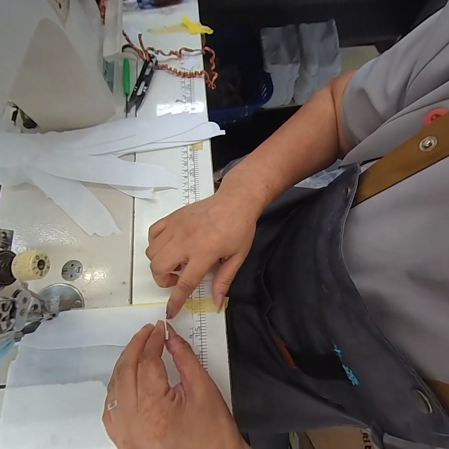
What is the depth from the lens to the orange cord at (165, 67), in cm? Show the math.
Opposite edges: (123, 36), (216, 70)
Physical size parallel to the image plane ≈ 16.3 cm
Apparent size = sqrt((216 - 123)^2 + (70 - 36)^2) = 99 px
Focal length ≈ 230 px
Distance from the camera = focal length * physical size / apparent size = 230 * 16.3 / 99 = 37.9 cm
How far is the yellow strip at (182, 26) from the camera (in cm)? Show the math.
Opposite edges: (147, 30), (213, 31)
Physical size parallel to the image plane ≈ 11.7 cm
Apparent size = sqrt((213 - 147)^2 + (31 - 30)^2) = 66 px
Distance from the camera = focal length * physical size / apparent size = 230 * 11.7 / 66 = 40.8 cm
